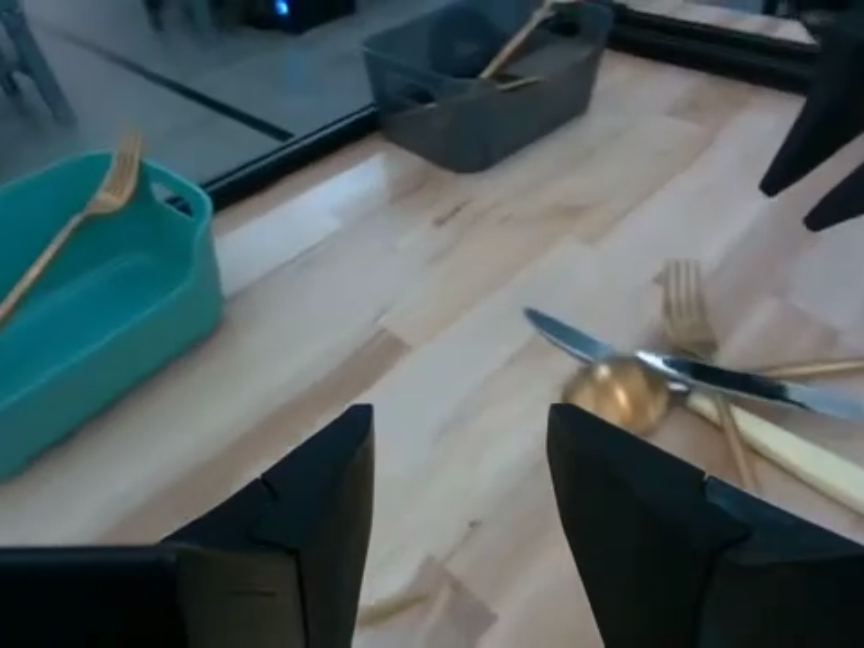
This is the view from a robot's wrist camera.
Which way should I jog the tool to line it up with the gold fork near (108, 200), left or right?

Left.

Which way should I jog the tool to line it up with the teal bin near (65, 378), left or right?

Left.

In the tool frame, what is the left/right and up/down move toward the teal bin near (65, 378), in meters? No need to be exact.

Left: 0.18 m / down: 0.07 m.

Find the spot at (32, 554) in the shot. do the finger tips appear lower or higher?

Higher.

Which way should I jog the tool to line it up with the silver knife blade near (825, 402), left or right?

Right.

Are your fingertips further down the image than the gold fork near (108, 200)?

Yes.

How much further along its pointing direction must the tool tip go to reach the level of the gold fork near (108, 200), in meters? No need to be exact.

0.27 m.

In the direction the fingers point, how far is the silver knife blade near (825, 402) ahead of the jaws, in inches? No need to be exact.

7 in.

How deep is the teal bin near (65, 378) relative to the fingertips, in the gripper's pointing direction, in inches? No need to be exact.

7 in.

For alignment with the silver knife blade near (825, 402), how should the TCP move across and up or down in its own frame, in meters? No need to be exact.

Right: 0.20 m / down: 0.08 m.

